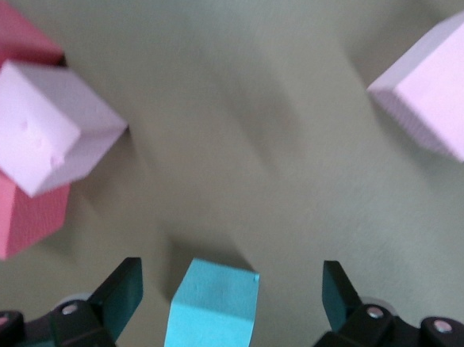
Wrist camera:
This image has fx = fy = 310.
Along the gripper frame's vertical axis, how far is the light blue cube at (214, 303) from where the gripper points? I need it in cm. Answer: Move 4.5 centimeters down.
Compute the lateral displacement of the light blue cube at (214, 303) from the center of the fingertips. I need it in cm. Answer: Looks like 1.7 centimeters left.
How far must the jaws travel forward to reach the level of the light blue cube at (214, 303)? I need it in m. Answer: 0.050 meters forward.
